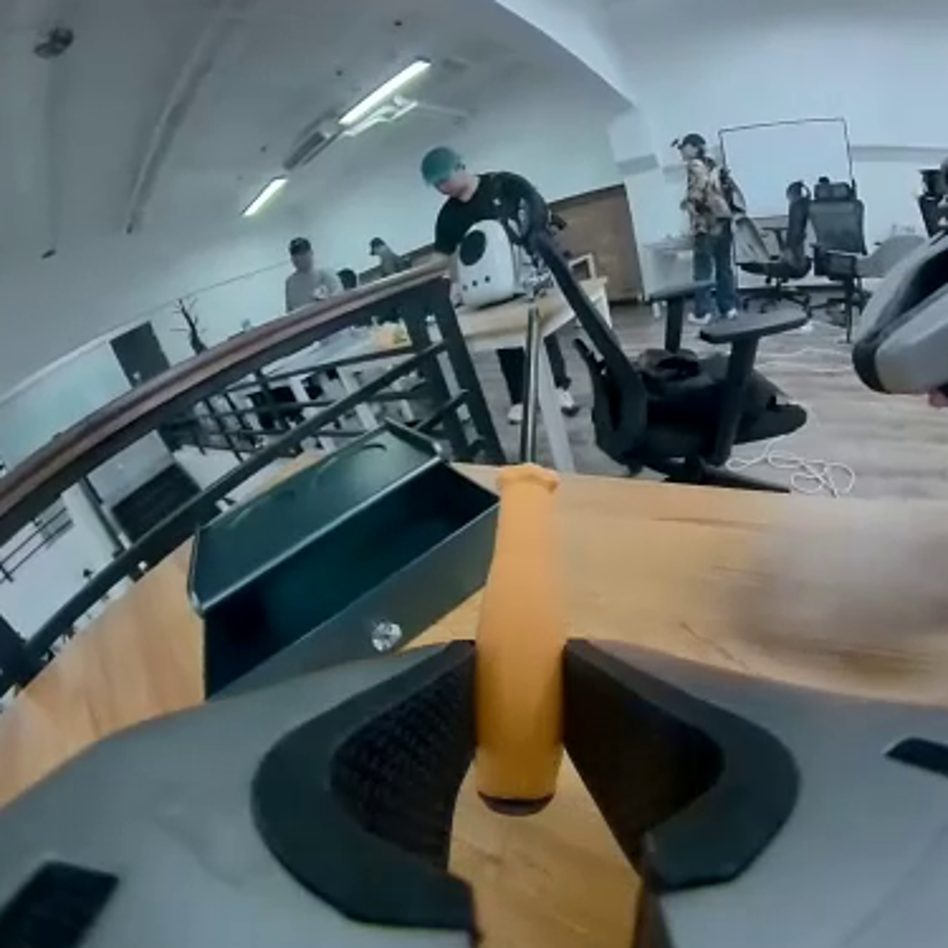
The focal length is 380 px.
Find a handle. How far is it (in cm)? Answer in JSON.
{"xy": [516, 633], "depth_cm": 9.9}
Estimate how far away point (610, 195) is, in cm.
366.1
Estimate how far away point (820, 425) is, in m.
1.49
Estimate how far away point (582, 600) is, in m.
0.25
